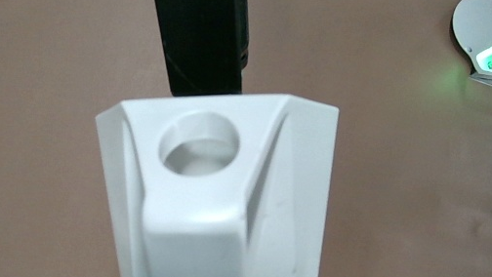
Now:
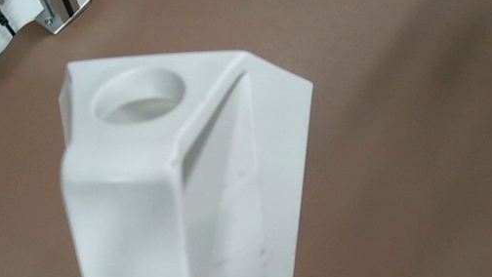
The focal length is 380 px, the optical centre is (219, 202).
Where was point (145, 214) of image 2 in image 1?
moved
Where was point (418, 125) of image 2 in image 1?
hidden
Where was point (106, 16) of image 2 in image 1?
out of view
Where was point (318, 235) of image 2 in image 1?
hidden
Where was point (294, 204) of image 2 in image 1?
moved
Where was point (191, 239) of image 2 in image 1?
moved
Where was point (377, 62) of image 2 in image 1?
[160, 69]
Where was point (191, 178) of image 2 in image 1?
moved
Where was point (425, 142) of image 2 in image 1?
hidden
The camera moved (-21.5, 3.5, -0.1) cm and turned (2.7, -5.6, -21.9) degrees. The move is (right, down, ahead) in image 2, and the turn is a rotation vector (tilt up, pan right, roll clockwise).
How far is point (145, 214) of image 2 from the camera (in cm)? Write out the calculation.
In image 1: it moved, so can't triangulate
Estimated depth ≈ 8.5 cm
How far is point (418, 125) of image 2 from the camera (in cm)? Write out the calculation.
In image 1: hidden, so can't triangulate
Estimated depth ≈ 61.0 cm
